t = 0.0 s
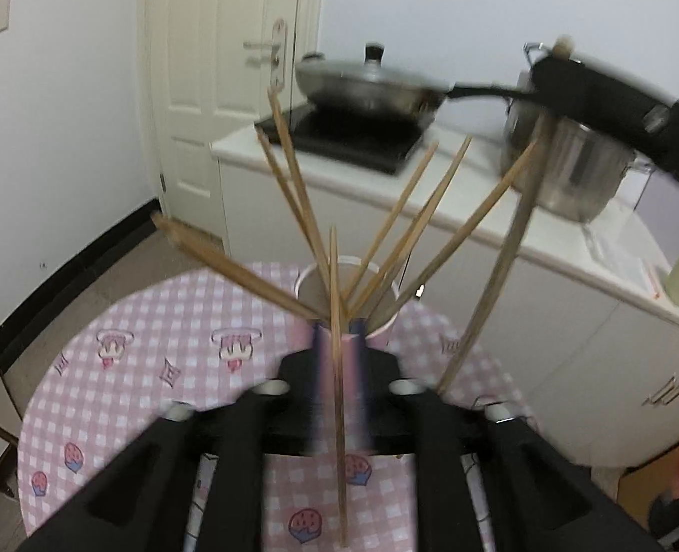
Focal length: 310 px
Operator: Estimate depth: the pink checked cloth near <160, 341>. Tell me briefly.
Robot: I'd estimate 29 centimetres.
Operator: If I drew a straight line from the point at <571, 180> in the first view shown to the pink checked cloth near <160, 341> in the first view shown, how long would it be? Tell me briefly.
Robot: Around 64 centimetres, point to point.
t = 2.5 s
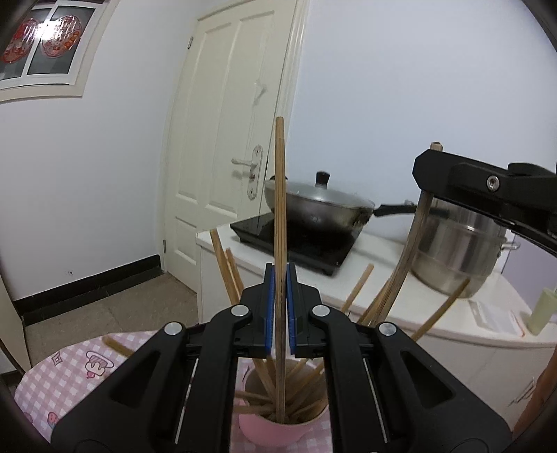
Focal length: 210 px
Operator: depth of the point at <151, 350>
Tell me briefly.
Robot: It's roughly 5 centimetres from the lens.
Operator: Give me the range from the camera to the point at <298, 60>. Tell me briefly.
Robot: Somewhere near 78 centimetres.
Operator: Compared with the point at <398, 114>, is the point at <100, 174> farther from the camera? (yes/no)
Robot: Yes
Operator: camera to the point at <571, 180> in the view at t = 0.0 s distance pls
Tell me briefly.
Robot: About 40 centimetres.
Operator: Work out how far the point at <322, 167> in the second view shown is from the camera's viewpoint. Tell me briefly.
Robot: 83 centimetres from the camera.
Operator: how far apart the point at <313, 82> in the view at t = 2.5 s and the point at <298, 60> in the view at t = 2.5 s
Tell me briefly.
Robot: Estimated: 14 centimetres.
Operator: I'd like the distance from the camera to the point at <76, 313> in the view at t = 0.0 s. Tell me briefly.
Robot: Maybe 102 centimetres.
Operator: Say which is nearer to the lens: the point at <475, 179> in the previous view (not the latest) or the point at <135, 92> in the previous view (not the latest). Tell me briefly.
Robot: The point at <475, 179> in the previous view (not the latest), by the look of it.
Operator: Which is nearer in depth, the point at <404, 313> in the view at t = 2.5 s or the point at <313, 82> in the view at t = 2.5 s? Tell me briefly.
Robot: The point at <404, 313> in the view at t = 2.5 s is nearer the lens.
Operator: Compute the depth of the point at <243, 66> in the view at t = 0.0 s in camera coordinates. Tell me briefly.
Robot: 86 centimetres or so.
